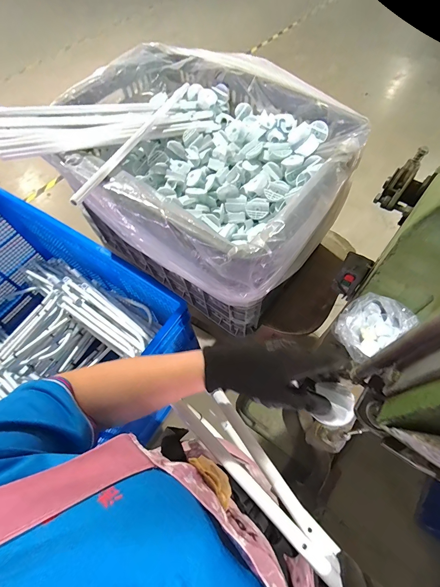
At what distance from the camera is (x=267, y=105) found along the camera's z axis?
0.72 meters

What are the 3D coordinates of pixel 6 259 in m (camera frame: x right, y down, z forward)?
(-1.065, -0.169, 1.484)

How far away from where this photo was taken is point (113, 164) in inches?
23.46

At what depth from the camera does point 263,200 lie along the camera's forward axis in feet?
2.11

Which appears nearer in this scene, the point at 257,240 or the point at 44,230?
the point at 257,240

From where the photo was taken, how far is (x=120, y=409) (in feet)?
1.12

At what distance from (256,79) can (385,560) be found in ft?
5.98

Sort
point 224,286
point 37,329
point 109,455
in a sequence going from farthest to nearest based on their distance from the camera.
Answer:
point 37,329
point 224,286
point 109,455

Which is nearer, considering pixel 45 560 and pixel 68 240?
pixel 45 560

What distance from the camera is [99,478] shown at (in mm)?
199

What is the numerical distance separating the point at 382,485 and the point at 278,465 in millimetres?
534

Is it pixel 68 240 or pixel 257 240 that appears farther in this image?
pixel 68 240

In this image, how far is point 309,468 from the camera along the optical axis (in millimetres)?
1139

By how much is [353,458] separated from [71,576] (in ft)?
5.37

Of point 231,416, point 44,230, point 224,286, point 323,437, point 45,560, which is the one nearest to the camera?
point 45,560

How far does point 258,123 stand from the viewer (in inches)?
27.75

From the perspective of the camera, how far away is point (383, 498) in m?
1.36

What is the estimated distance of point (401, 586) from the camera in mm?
1188

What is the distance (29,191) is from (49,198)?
0.32 metres

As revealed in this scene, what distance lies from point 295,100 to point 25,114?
59.0 centimetres

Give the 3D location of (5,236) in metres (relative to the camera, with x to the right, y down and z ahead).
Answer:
(-1.023, -0.270, 1.422)

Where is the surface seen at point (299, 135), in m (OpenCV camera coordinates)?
(0.175, -0.349, 0.657)

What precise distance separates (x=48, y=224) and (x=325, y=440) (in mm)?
1310
